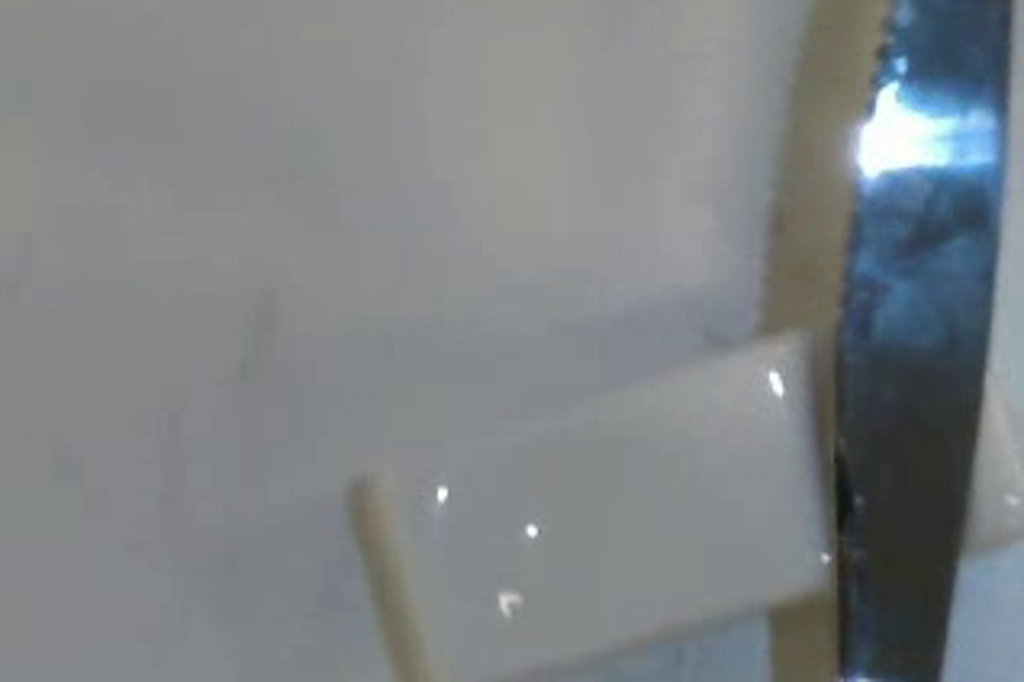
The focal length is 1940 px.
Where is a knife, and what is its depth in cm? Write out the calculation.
Position in the image: (932, 143)
Endpoints: (837, 525), (962, 536)
Size in pixels = sqrt((962 - 837)^2 + (536 - 525)^2) = 125 px
True size ≈ 1.4 cm
Distance from the camera = focal length * true size / size in pixels = 1940 * 1.4 / 125 = 21.7 cm
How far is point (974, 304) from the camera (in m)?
0.224
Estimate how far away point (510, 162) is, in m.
0.250
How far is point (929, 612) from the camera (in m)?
0.225
